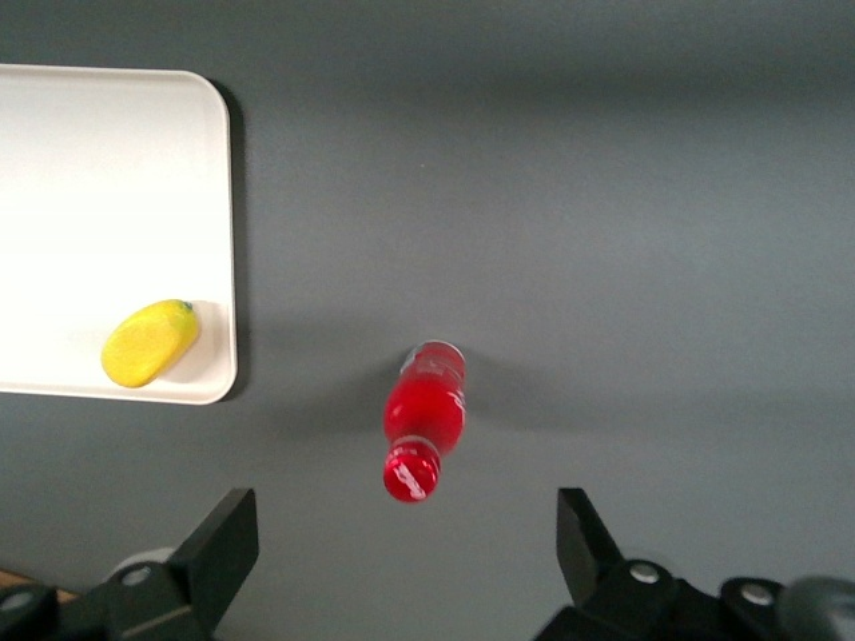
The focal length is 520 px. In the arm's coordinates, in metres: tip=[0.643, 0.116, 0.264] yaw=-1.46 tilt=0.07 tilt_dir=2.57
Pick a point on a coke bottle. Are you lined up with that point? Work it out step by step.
Coke bottle: at (425, 417)
Going straight down, the gripper lands at: (437, 325)
Gap right in the image ≈ -0.002 m
Gap up in the image ≈ -0.027 m
Image right, in the arm's axes = (cos(yaw), sin(yaw)) = (cos(-1.46), sin(-1.46)) = (0.111, -0.994)
Image up, in the arm's axes = (-sin(yaw), cos(yaw)) = (0.994, 0.111)
Move = gap right · image right + gap up · image up = -0.002 · (0.111, -0.994) + (-0.027) · (0.994, 0.111) = (-0.027, -0.001) m
Target = tip + move = (0.643, 0.116) + (-0.027, -0.001) = (0.616, 0.115) m
Length of the move = √((-0.027)² + (-0.001)²) = 0.027 m
Lined up (within 0.02 m)? 0.027 ≥ 0.02, so no
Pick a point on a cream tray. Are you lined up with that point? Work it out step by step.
Cream tray: at (108, 174)
Going straight down, the gripper lands at: (437, 325)
Gap right in the image ≈ -0.263 m
Gap up in the image ≈ 0.128 m
Image right, in the arm's axes = (cos(yaw), sin(yaw)) = (cos(-1.46), sin(-1.46)) = (0.111, -0.994)
Image up, in the arm's axes = (-sin(yaw), cos(yaw)) = (0.994, 0.111)
Move = gap right · image right + gap up · image up = -0.263 · (0.111, -0.994) + 0.128 · (0.994, 0.111) = (0.098, 0.276) m
Target = tip + move = (0.643, 0.116) + (0.098, 0.276) = (0.741, 0.392) m
Length of the move = √(0.098² + 0.276²) = 0.293 m
Lined up (within 0.02 m)? 0.293 ≥ 0.02, so no
